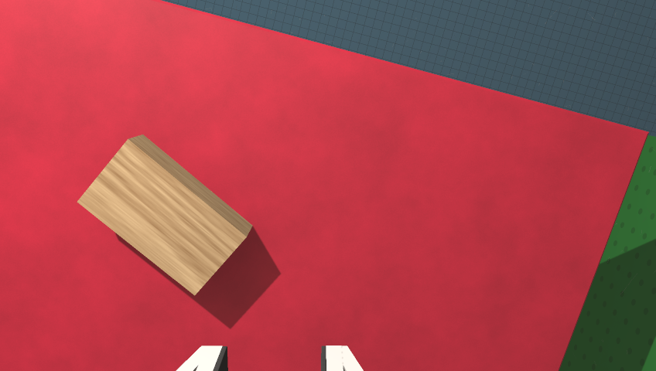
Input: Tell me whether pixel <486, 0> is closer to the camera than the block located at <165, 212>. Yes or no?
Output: no
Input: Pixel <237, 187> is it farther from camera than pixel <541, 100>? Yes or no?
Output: no
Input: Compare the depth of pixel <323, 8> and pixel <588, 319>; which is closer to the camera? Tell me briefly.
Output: Pixel <588, 319>, by the look of it.
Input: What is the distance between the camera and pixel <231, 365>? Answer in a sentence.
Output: Pixel <231, 365> sits about 47.4 centimetres away.
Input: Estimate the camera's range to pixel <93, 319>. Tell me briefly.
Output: About 46.6 centimetres.
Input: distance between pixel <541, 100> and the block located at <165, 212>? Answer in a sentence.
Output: They're about 94.4 centimetres apart.
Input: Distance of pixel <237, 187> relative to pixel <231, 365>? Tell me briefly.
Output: Best guess: 16.0 centimetres.
